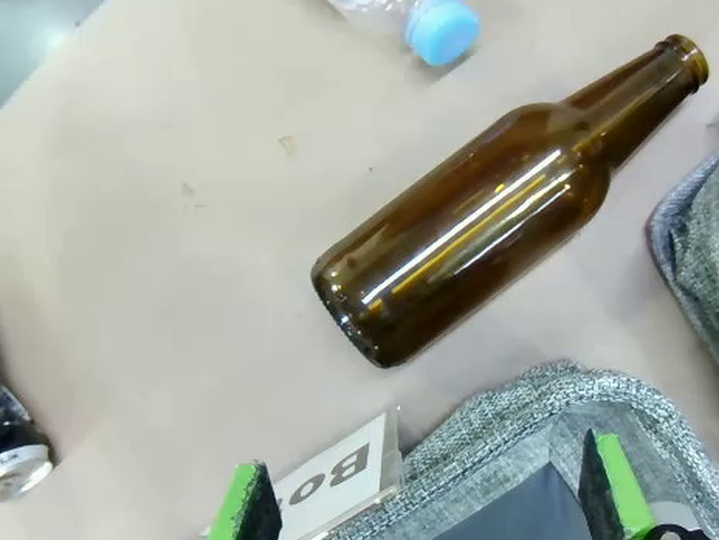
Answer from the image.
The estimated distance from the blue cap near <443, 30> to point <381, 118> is 53 mm.
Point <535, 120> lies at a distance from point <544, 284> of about 73 mm.
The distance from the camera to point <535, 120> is 202 mm.
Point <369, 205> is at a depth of 257 mm.
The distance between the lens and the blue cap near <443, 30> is 231 mm.
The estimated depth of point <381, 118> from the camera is 263 mm.
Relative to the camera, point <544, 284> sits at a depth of 236 mm.
